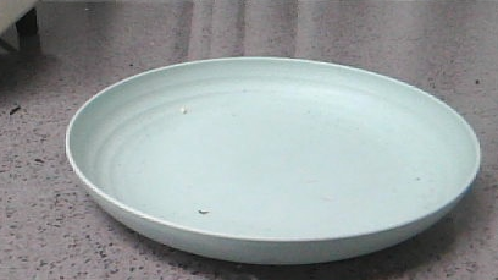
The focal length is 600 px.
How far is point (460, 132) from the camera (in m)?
0.296
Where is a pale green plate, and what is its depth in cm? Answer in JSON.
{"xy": [250, 160], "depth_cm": 31.6}
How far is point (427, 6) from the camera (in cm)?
61.4
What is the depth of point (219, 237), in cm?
21.7
